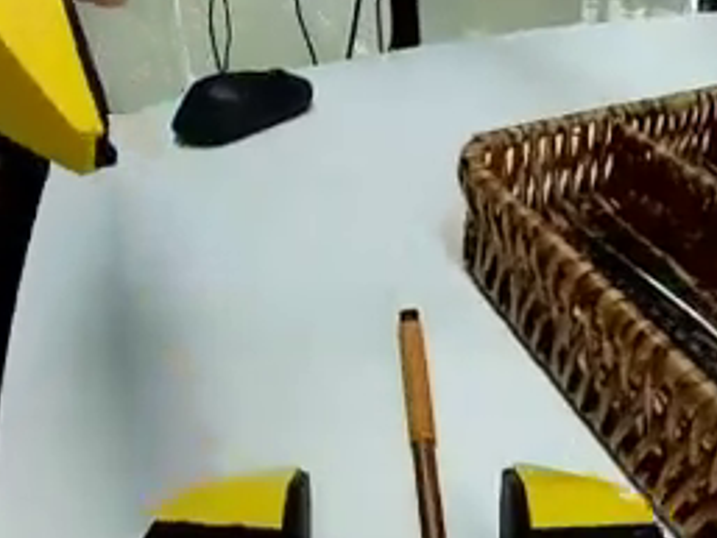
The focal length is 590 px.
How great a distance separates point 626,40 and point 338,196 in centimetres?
35.7

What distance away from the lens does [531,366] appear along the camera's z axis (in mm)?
203

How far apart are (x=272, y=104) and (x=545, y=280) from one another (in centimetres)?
25.4

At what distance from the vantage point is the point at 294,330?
230mm

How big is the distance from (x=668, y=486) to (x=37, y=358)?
0.787 feet

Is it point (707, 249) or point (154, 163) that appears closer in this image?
point (707, 249)

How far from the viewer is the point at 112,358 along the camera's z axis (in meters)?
0.224

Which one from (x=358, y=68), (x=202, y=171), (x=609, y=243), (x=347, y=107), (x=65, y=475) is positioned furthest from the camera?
(x=358, y=68)

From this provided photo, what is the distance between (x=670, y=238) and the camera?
0.226 meters

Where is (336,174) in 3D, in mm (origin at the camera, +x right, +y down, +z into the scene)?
(-13, -53, 325)

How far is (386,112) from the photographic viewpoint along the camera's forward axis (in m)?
0.386

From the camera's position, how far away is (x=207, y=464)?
18.3cm

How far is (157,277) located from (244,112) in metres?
0.149

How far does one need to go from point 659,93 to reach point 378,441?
0.344 meters

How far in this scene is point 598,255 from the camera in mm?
237

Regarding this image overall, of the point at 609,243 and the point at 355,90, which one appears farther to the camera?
the point at 355,90

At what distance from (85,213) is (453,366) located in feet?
0.761

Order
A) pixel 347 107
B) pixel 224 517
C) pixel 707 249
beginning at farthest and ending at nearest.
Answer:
pixel 347 107 → pixel 707 249 → pixel 224 517

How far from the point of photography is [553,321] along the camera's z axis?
0.615 feet

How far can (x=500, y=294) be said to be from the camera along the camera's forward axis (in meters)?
0.223

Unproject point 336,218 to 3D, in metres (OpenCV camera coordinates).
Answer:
(-0.011, -0.025, 0.290)

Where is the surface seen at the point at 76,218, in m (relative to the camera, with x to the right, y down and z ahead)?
(-0.164, -0.026, 0.314)

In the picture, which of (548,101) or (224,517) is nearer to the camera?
(224,517)
